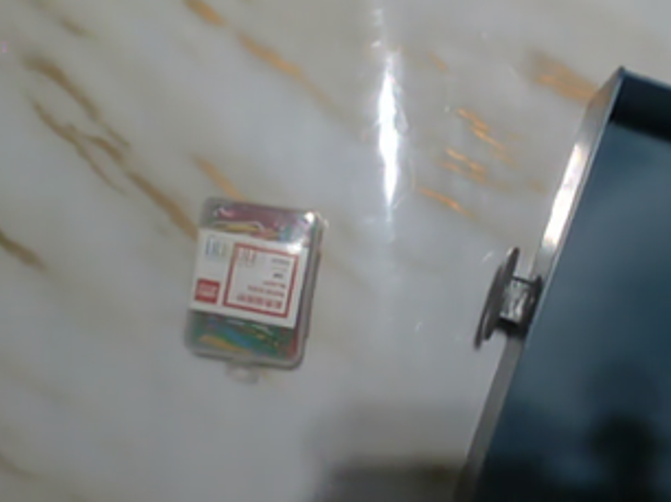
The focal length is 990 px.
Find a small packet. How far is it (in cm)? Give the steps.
Position in the image: (257, 242)
Opposite edges: (243, 363), (263, 207)
Size in the image = √((263 - 243)² + (363 - 207)²) = 157 px
Actual size ≈ 7.0 cm
Distance from the camera = focal length · actual size / size in the image = 990 · 7.0 / 157 = 44.1 cm
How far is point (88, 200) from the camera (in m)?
0.449
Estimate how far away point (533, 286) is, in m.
0.413
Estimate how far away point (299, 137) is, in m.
0.449
